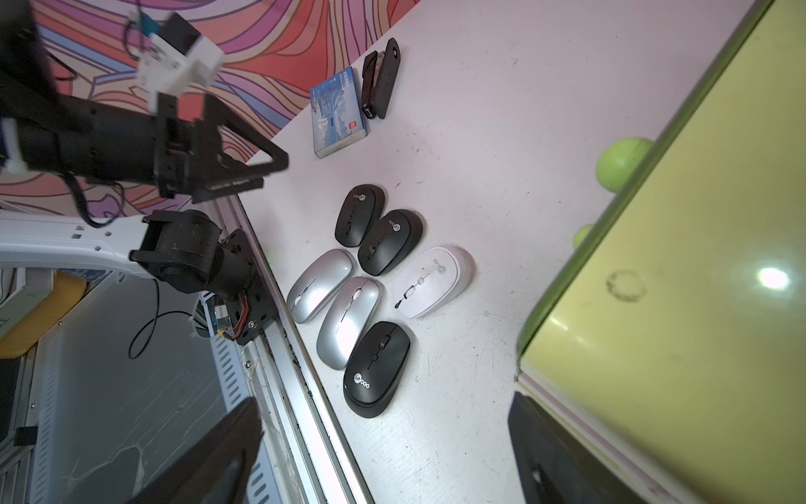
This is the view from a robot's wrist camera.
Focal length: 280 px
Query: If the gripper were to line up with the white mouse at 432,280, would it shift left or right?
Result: right
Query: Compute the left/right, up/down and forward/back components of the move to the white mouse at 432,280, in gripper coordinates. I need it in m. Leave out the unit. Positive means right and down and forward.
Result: 0.047, 0.085, 0.216
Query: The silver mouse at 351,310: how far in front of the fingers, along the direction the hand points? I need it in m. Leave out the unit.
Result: 0.226
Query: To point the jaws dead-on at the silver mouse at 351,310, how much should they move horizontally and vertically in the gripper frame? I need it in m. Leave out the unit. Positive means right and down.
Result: -0.051, 0.133
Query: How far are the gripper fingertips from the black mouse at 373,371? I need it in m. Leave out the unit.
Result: 0.227
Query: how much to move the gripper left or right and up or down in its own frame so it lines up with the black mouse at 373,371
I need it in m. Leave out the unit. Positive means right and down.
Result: -0.019, 0.160
